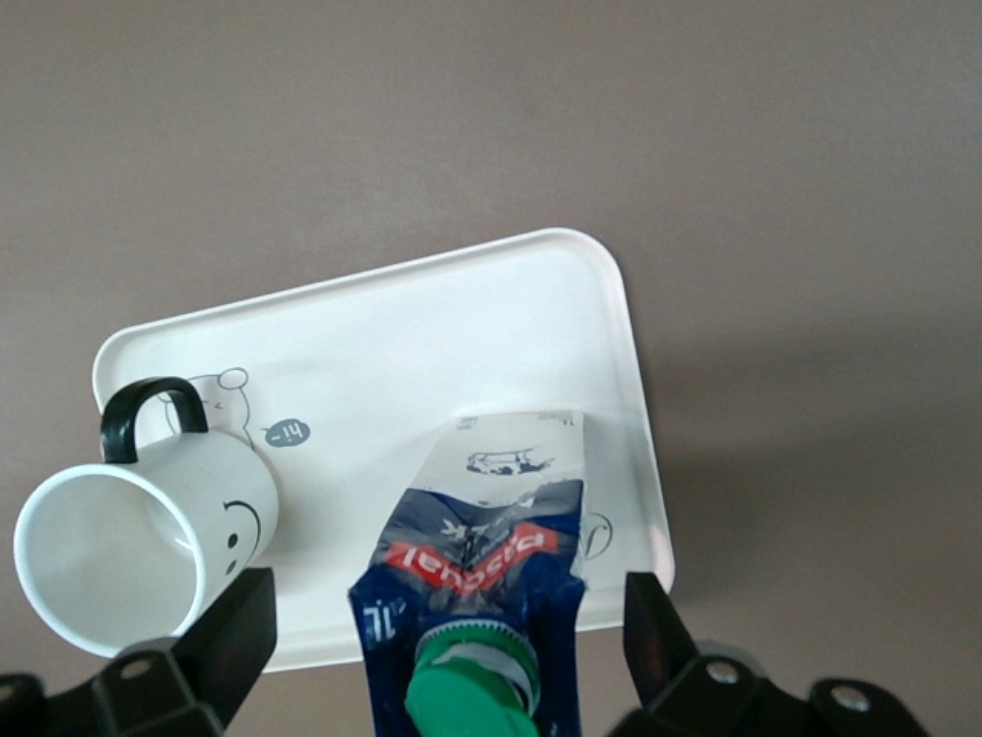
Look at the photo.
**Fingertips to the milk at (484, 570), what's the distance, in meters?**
Something like 0.015 meters.

